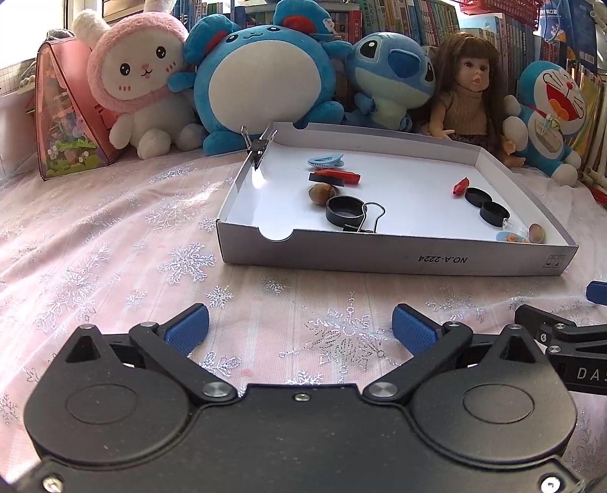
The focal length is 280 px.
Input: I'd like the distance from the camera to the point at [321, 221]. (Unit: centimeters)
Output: 22.5
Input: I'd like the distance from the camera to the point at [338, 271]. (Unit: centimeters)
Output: 18.2
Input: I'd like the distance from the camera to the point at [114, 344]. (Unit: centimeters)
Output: 7.7
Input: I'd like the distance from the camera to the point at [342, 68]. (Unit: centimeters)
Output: 37.4
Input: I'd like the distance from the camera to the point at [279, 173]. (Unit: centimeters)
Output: 28.7
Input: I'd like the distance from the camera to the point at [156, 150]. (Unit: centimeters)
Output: 35.7
